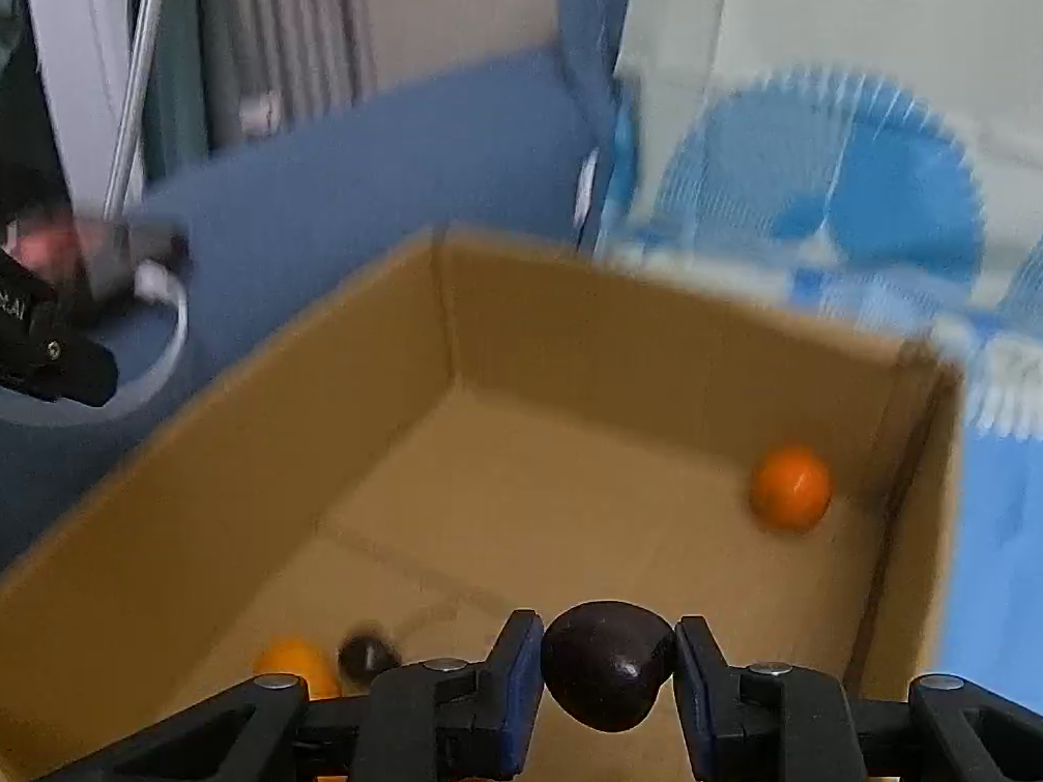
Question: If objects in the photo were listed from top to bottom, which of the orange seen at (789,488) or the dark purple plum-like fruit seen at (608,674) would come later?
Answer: The dark purple plum-like fruit.

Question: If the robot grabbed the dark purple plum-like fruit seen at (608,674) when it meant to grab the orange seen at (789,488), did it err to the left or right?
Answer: Left.

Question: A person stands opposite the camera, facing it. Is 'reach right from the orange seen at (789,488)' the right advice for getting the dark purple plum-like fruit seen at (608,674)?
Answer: Yes.

